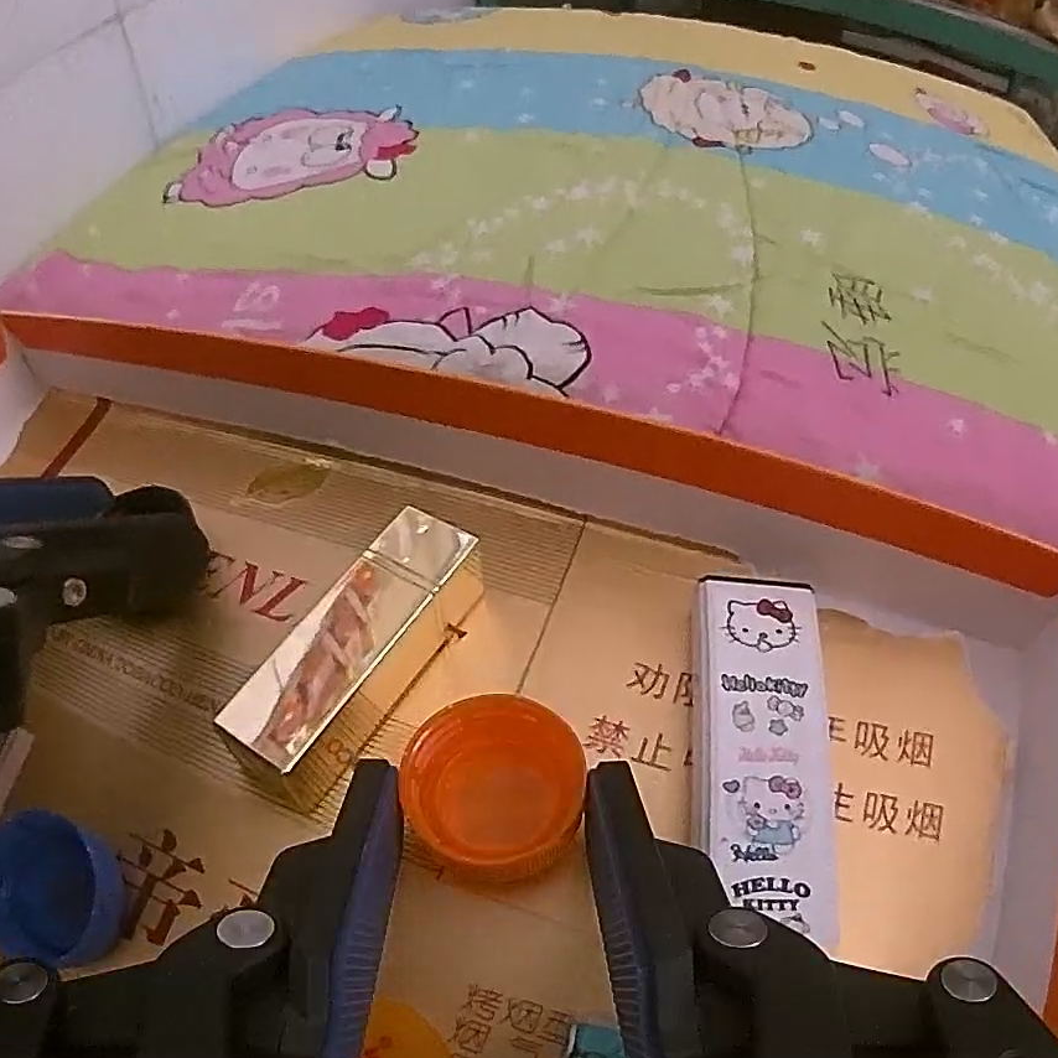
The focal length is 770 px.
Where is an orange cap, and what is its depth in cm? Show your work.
Position in the image: (492, 798)
Edge pixels: (493, 693), (493, 886)
Apparent size = 886 - 693 = 193 px
Real size ~ 3.2 cm
Depth = focal length * real size / apparent size = 770 * 3.2 / 193 = 12.8 cm
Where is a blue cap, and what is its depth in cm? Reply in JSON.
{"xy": [50, 881], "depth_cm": 11.9}
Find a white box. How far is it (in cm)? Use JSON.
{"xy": [767, 741], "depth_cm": 12.6}
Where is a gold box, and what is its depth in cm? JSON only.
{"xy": [348, 651], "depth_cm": 13.4}
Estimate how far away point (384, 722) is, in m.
0.144
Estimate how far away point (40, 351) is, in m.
0.195
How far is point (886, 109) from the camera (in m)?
0.324
